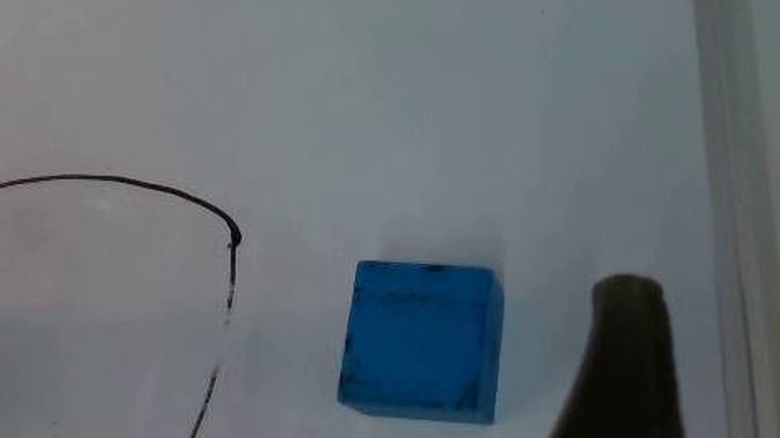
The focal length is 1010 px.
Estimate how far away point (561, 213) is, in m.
0.425
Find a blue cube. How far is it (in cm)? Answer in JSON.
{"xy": [422, 349], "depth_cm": 35.6}
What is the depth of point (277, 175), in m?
0.446
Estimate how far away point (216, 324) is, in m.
0.419
